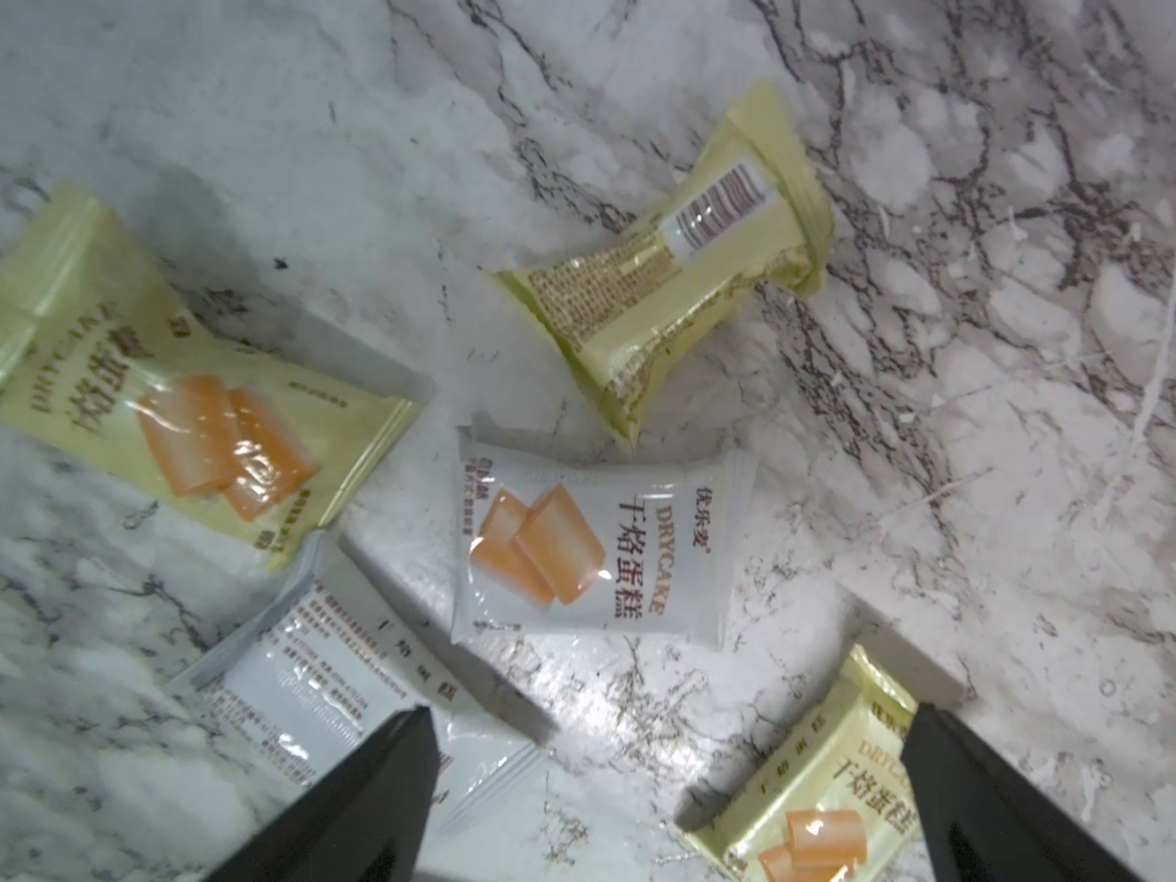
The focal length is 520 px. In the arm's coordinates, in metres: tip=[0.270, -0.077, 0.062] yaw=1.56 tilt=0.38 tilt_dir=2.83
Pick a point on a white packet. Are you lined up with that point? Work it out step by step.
White packet: pixel (609, 547)
Going straight down, the gripper lands at: (645, 629)
Offset right in the image ~ -0.009 m
Offset up in the image ~ 0.021 m
Image right, in the arm's axes = (cos(yaw), sin(yaw)) = (cos(1.56), sin(1.56)) = (0.011, 1.000)
Image up, in the arm's axes = (-sin(yaw), cos(yaw)) = (-1.000, 0.011)
Move = offset right * image right + offset up * image up = -0.009 * (0.011, 1.000) + 0.021 * (-1.000, 0.011) = (-0.021, -0.009) m
Target = tip + move = (0.270, -0.077) + (-0.021, -0.009) = (0.249, -0.086) m
Length of the move = sqrt((-0.021)**2 + (-0.009)**2) = 0.023 m
Lined up (within 0.02 m)? 0.023 >= 0.02, so no
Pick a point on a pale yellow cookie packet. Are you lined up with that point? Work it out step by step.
Pale yellow cookie packet: pixel (629, 303)
Going straight down, the gripper lands at: (645, 629)
Offset right in the image ~ -0.004 m
Offset up in the image ~ 0.078 m
Image right, in the arm's axes = (cos(yaw), sin(yaw)) = (cos(1.56), sin(1.56)) = (0.011, 1.000)
Image up, in the arm's axes = (-sin(yaw), cos(yaw)) = (-1.000, 0.011)
Move = offset right * image right + offset up * image up = -0.004 * (0.011, 1.000) + 0.078 * (-1.000, 0.011) = (-0.078, -0.003) m
Target = tip + move = (0.270, -0.077) + (-0.078, -0.003) = (0.192, -0.080) m
Length of the move = sqrt((-0.078)**2 + (-0.003)**2) = 0.078 m
Lined up (within 0.02 m)? 0.078 >= 0.02, so no
